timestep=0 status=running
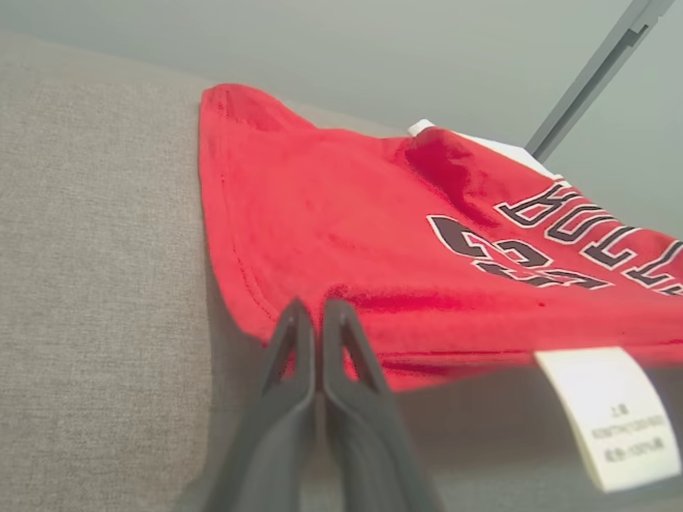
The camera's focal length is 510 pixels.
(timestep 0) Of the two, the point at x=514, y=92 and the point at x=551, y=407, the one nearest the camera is the point at x=551, y=407.
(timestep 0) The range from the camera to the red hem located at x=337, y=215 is 29.3 centimetres.
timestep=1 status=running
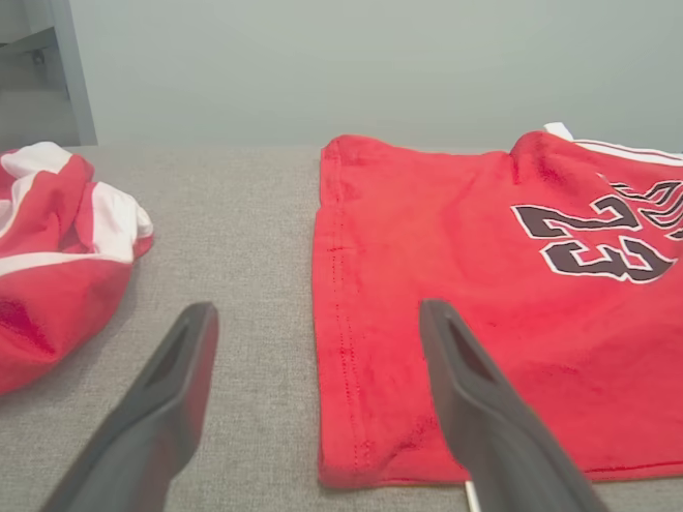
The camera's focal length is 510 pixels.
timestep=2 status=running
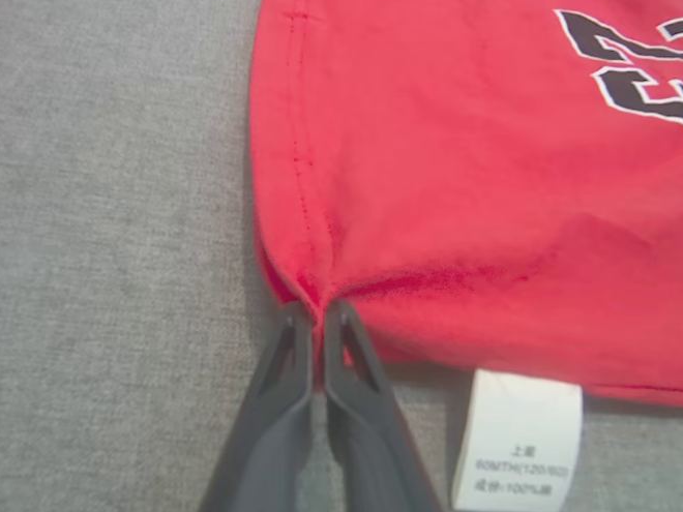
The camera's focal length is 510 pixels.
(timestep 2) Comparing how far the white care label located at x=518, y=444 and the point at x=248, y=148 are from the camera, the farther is the point at x=248, y=148.
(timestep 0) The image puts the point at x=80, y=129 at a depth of 27.6 centimetres.
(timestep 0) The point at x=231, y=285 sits 22.5 centimetres from the camera.
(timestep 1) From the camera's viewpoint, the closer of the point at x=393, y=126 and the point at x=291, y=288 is the point at x=291, y=288.
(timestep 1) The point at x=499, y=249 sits 31.7 centimetres from the camera.
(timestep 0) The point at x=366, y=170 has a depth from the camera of 35.0 centimetres.
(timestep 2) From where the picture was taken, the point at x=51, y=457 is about 9.8 centimetres away.
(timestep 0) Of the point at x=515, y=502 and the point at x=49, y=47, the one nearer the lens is the point at x=515, y=502.
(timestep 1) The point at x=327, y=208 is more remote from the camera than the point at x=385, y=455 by 15.1 centimetres.
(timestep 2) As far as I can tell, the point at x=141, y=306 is 11.9 centimetres from the camera.
